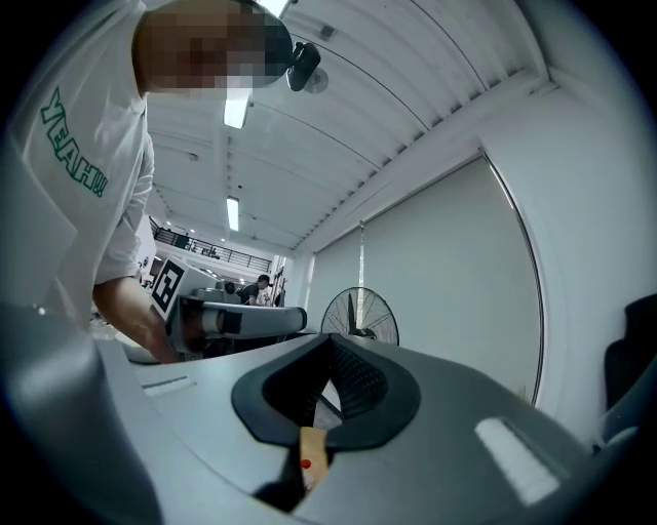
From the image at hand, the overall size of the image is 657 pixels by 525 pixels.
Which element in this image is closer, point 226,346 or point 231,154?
point 226,346

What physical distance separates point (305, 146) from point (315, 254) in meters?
2.52

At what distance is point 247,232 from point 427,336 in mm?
4181

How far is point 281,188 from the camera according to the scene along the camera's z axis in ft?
7.23

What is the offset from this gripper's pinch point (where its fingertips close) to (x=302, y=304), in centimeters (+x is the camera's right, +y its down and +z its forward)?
(-66.0, 94.1, 333.9)

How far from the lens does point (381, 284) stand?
67.48 inches

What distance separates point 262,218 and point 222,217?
1074mm

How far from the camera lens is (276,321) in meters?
0.13

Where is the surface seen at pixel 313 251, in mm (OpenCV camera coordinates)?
(-438, -215, 3764)

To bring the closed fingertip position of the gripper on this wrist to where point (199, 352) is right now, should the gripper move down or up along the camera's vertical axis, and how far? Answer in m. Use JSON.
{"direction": "down", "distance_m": 0.039}

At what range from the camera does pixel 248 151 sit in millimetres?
1568

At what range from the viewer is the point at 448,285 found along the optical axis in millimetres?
1057

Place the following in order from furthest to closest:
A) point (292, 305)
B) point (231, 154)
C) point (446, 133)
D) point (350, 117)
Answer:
point (292, 305), point (231, 154), point (350, 117), point (446, 133)

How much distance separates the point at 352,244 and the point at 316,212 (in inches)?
35.92

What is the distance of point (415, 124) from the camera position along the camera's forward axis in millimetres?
1109

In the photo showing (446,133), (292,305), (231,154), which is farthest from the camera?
(292,305)

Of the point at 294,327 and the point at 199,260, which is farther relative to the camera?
the point at 199,260

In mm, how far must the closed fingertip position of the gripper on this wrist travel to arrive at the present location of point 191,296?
135

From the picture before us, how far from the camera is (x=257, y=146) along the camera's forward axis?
4.930 feet

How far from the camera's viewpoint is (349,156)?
1.60m

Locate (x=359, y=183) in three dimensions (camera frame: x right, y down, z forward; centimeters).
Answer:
(38.5, -106.0, 198.1)

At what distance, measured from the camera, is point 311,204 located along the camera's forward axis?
2.54m

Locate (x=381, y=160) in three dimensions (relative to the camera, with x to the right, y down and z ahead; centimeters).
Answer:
(58.1, -117.2, 159.4)

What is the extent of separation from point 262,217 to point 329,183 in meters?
1.73

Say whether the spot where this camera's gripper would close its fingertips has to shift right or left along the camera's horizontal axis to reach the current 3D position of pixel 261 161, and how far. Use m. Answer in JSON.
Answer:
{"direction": "left", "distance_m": 0.908}

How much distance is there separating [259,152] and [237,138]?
0.31m
